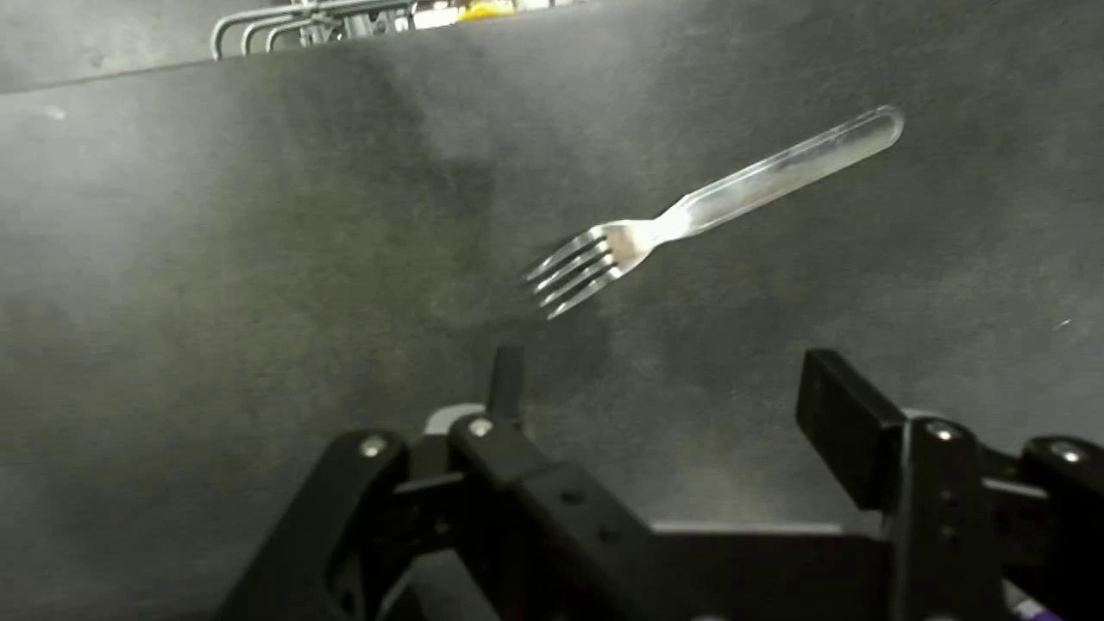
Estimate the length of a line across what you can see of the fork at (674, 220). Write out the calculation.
Real span ≈ 17.5 cm
Edges: (532, 293), (896, 108)
Span in the image = √((896 − 532)² + (293 − 108)²) = 408 px
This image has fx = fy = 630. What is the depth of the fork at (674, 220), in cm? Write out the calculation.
Distance = focal length × real span ÷ span in the image = 630 × 17.5 ÷ 408 = 27.0 cm
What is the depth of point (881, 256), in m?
0.297
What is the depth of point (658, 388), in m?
0.300
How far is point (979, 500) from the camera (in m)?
0.093
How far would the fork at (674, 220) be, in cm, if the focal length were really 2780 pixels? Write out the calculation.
Distance = focal length × real span ÷ span in the image = 2780 × 17.5 ÷ 408 = 119.2 cm
